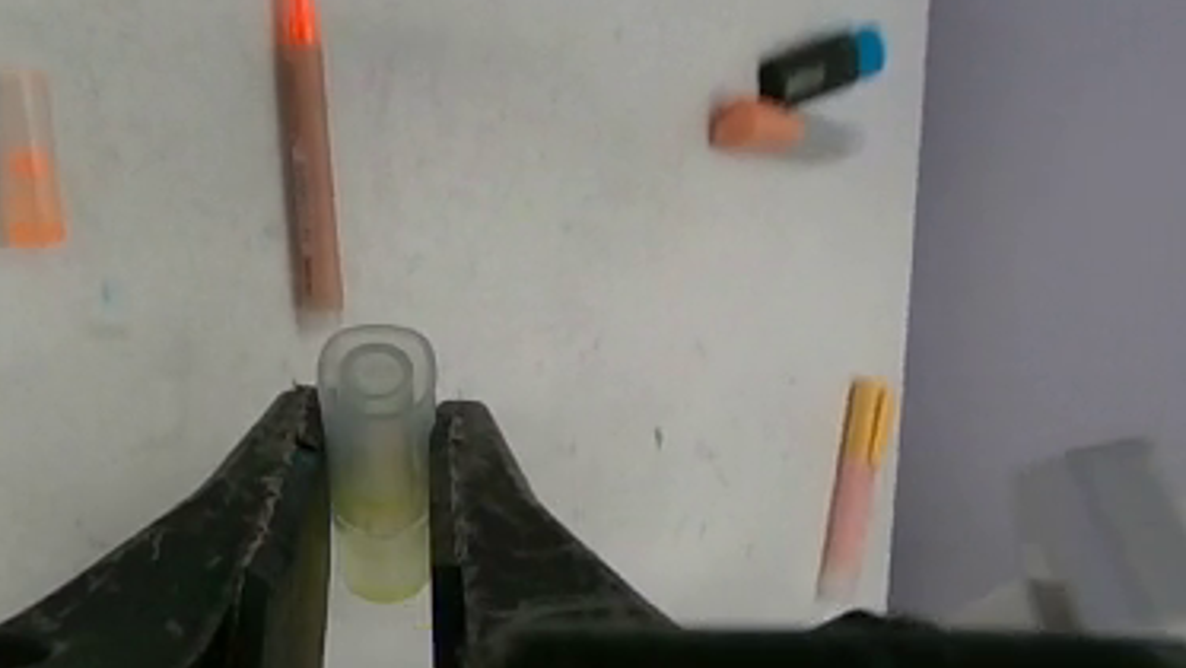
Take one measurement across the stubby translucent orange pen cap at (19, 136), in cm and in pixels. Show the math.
Physical span ≈ 4.0 cm
Edge pixels: (12, 73), (33, 246)
Apparent span = √((33 − 12)² + (246 − 73)²) = 174 px
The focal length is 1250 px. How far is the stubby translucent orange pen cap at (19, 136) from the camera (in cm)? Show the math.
Depth = focal length × physical span ÷ apparent span = 1250 × 4.0 ÷ 174 = 28.7 cm
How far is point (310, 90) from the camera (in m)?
0.346
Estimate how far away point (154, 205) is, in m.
0.321
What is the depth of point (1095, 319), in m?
0.712
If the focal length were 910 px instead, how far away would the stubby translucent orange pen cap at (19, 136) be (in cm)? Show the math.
Depth = focal length × physical span ÷ apparent span = 910 × 4.0 ÷ 174 = 20.9 cm
